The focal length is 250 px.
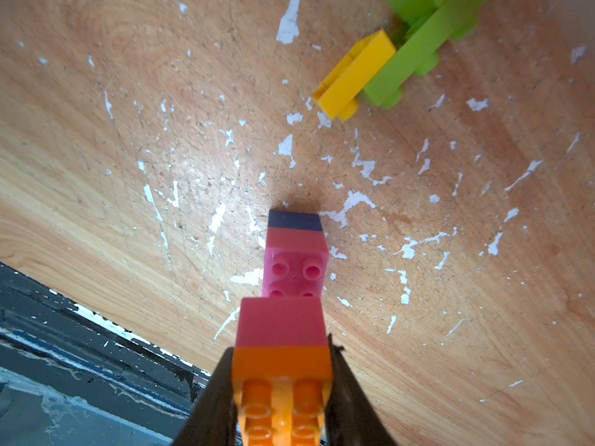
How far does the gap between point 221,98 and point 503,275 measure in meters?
0.238

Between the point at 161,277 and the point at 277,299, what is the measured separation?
5.14 inches

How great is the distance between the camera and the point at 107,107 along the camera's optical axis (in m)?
0.126

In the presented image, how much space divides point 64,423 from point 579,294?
0.490 metres

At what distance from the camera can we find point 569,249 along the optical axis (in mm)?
200

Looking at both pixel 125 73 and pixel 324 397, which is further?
pixel 125 73

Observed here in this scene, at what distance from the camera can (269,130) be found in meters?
0.140

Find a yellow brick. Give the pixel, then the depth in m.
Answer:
(354, 73), 0.106 m

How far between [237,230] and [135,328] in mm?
125

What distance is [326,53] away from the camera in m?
0.126

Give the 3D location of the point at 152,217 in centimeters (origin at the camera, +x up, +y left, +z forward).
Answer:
(0.4, 9.4, 15.7)

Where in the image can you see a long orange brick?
[281,362]

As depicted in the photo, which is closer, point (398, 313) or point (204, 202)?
point (204, 202)

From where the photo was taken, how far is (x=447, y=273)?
20.1 centimetres

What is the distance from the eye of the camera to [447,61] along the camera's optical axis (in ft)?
0.439

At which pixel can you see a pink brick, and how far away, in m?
(279, 321), 0.082 m

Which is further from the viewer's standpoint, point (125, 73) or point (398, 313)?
point (398, 313)

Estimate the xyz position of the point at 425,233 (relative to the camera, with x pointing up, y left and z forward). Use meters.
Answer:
(-0.007, -0.089, 0.182)

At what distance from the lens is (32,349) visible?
7.86 inches

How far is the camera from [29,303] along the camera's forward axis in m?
0.180
